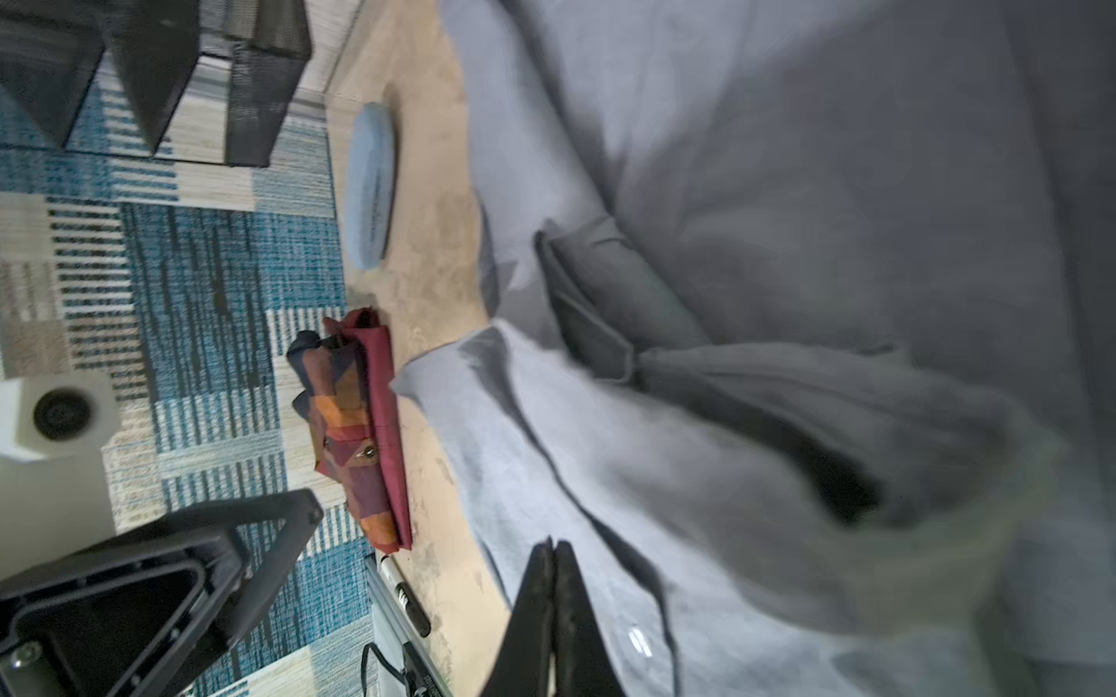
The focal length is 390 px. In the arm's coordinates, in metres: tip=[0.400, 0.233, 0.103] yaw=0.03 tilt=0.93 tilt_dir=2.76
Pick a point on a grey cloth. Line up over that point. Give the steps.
Grey cloth: pixel (846, 170)
Where the gripper would land: (719, 467)
Offset right in the picture: about 0.032 m
Offset up in the picture: about 0.092 m
Picture right, in the arm's axes = (cos(yaw), sin(yaw)) = (cos(0.03), sin(0.03)) = (1.000, 0.030)
Picture up, in the arm's axes = (-sin(yaw), cos(yaw)) = (-0.030, 1.000)
Move = offset right * picture right + offset up * picture up = 0.032 * (1.000, 0.030) + 0.092 * (-0.030, 1.000) = (0.029, 0.093) m
Goal = tip + move = (0.400, 0.233) + (0.029, 0.093) = (0.429, 0.326) m
Length of the move = sqrt(0.029^2 + 0.093^2) = 0.097 m
Lined up already (within 0.02 m)? 0.097 >= 0.02, so no
